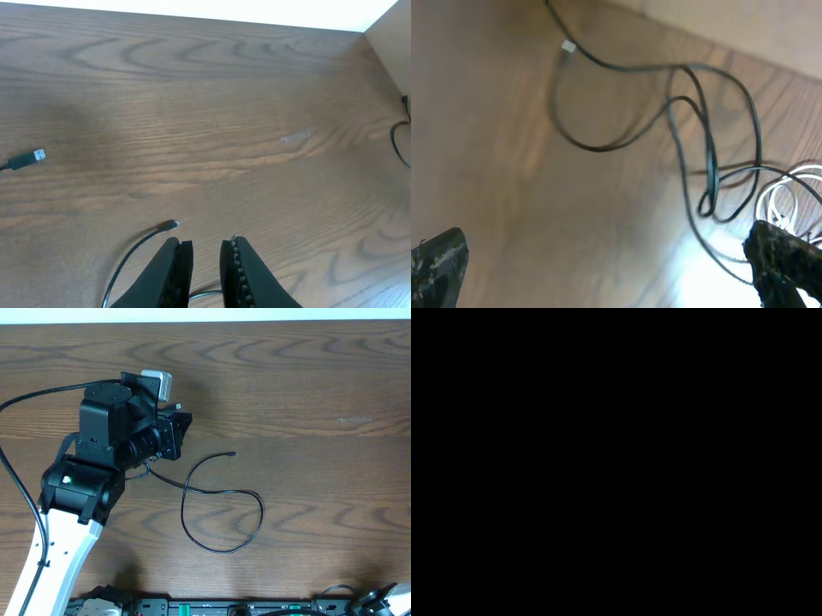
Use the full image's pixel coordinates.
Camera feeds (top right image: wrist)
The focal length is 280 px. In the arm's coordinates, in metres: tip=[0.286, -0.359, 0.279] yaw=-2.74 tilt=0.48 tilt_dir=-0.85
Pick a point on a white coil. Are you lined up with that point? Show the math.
White coil: pixel (808, 192)
Where the gripper would land: (635, 183)
Gap right in the picture ≈ 0.217 m
Gap up in the picture ≈ -0.008 m
Picture right, in the arm's axes = (cos(yaw), sin(yaw)) = (cos(-2.74), sin(-2.74)) = (-0.920, -0.391)
Picture up, in the arm's axes = (-sin(yaw), cos(yaw)) = (0.391, -0.920)
Move = gap right × picture right + gap up × picture up = 0.217 × (-0.920, -0.391) + (-0.008) × (0.391, -0.920) = (-0.203, -0.077) m
Target = tip + move = (0.286, -0.359) + (-0.203, -0.077) = (0.083, -0.436) m
Distance to move = √((-0.203)² + (-0.077)²) = 0.217 m
Lined up (within 0.02 m)? 0.217 ≥ 0.02, so no
